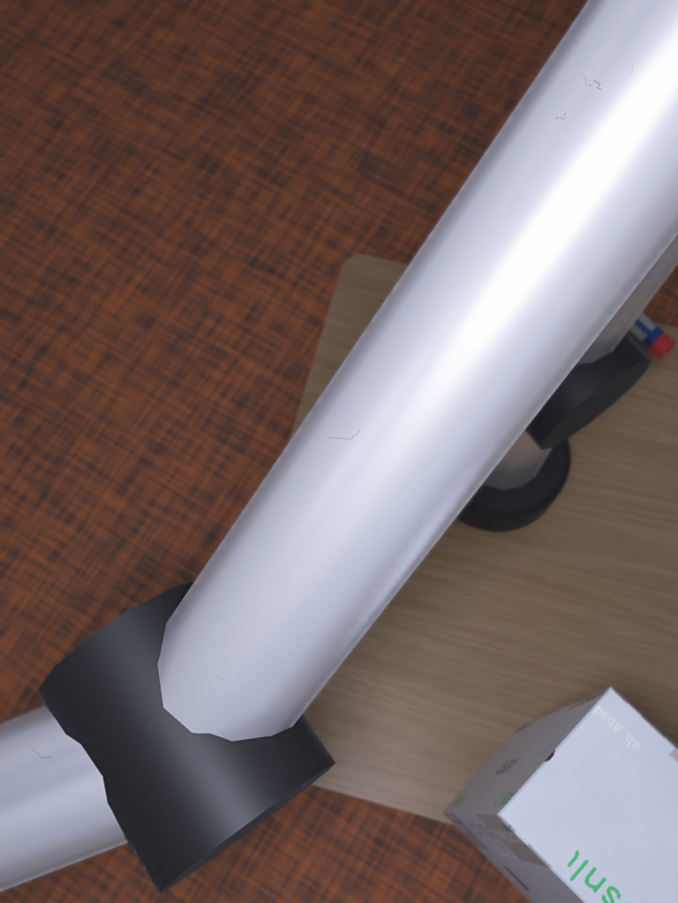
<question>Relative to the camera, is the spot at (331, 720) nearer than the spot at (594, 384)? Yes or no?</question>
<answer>No.</answer>
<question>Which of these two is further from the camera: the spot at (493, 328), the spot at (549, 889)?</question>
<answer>The spot at (549, 889).</answer>
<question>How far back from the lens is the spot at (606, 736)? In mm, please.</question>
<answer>358 millimeters.</answer>
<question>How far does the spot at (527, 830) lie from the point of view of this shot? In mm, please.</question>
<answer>348 millimeters.</answer>
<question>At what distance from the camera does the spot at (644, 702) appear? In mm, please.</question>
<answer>563 millimeters.</answer>
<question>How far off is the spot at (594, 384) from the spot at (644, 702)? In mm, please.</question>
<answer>233 millimeters.</answer>
